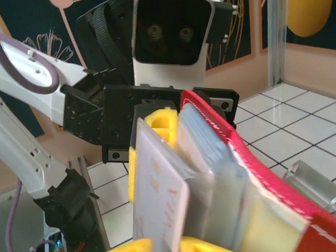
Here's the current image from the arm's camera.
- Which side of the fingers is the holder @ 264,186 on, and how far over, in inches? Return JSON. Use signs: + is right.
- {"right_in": 1.1}
